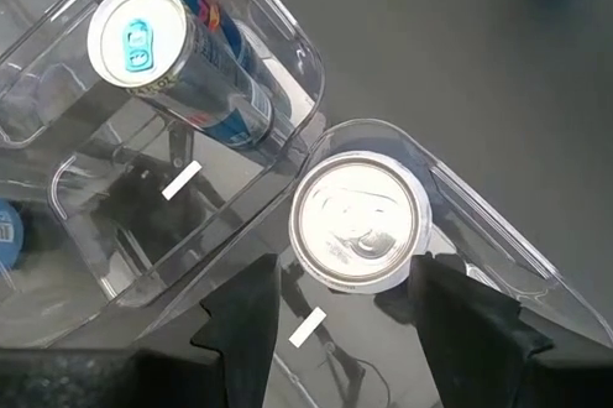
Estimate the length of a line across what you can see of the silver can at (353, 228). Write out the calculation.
True size ≈ 6.0 cm
Endpoints: (314, 276), (405, 167)
Size in the image = √((405 - 314)² + (276 - 167)²) = 142 px
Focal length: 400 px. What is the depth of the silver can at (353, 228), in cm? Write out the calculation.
Distance from the camera = focal length · true size / size in the image = 400 · 6.0 / 142 = 16.9 cm
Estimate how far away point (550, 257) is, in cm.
26.8
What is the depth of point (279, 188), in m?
0.311
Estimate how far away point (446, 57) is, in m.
0.296
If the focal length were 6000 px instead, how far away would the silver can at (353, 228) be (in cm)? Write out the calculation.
Distance from the camera = focal length · true size / size in the image = 6000 · 6.0 / 142 = 253.5 cm
